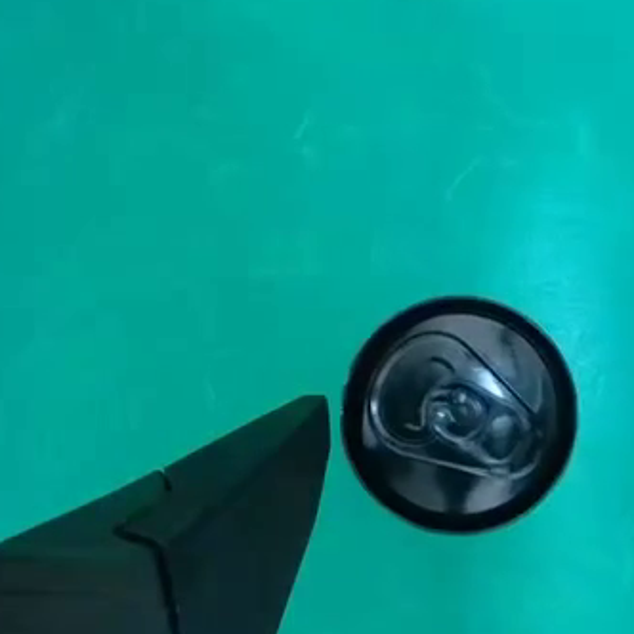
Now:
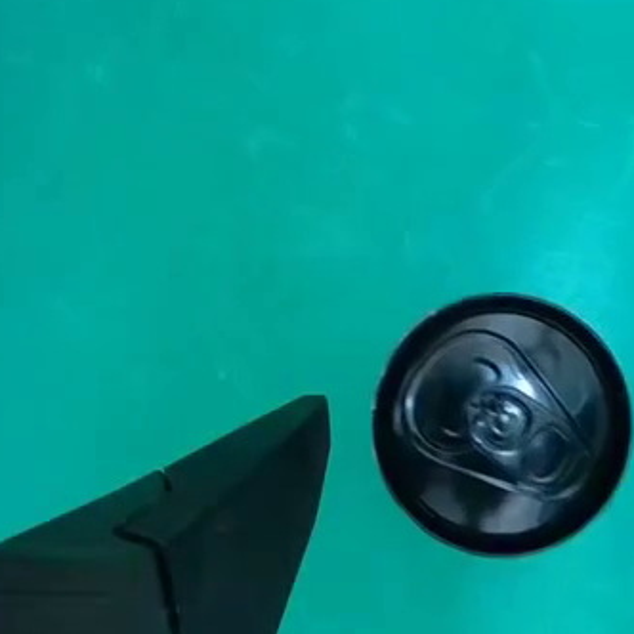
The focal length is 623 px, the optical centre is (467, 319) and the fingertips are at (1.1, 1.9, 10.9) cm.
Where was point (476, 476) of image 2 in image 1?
[441, 463]
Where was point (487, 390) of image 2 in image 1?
[444, 385]
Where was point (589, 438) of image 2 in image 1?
[540, 420]
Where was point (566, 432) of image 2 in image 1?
[519, 417]
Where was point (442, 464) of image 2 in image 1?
[407, 456]
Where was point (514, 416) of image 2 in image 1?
[470, 406]
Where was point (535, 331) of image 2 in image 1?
[483, 328]
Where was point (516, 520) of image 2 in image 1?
[482, 500]
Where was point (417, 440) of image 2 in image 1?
[383, 435]
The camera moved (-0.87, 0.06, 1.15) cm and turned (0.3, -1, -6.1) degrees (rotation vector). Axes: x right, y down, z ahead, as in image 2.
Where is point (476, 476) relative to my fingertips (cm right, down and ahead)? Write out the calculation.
Same point in image 1: (441, 463)
Lens distortion: small
Corrected for the turn = (441, 463) rotated by (-0.3, 1, 6.1) degrees = (437, 463)
Shift in x = 437 - 476 = -39 px
Pixels from centre = 437 - 467 = -30 px
Depth = (focal length * move right - pixels from centre * move ahead) / shift = (623 * (-0.87) - (-30) * 1.15) / (-39) = (-542.01 - (-34.5)) / (-39) = -507.51 / (-39) = 13.0 cm
Right of the camera = (x - centre x) * depth / focal length = (476 - 467) * 13.0 / 623 = 0.2 cm
Down from the camera = (y - centre y) * depth / focal length = (476 - 319) * 13.0 / 623 = 3.3 cm
Offset = (right, down, depth) - fingertips = (0.2, 3.3, 13.0) - (1.1, 1.9, 10.9) = (-0.9, 1.4, 2.1) cm
Would closing now pinch that exact spot? no
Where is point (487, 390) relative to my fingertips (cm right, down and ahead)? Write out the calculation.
Same point in image 1: (444, 385)
Lens distortion: small
Corrected for the turn = (444, 385) rotated by (-0.3, 1, 6.1) degrees = (448, 386)
Shift in x = 448 - 487 = -39 px
Pixels from centre = 448 - 467 = -19 px
Depth = (focal length * move right - pixels from centre * move ahead) / shift = (623 * (-0.87) - (-19) * 1.15) / (-39) = (-542.01 - (-21.85)) / (-39) = -520.16 / (-39) = 13.3 cm
Right of the camera = (x - centre x) * depth / focal length = (487 - 467) * 13.3 / 623 = 0.4 cm
Down from the camera = (y - centre y) * depth / focal length = (390 - 319) * 13.3 / 623 = 1.5 cm
Offset = (right, down, depth) - fingertips = (0.4, 1.5, 13.3) - (1.1, 1.9, 10.9) = (-0.7, -0.4, 2.4) cm
Would closing now pinch that exact spot? no
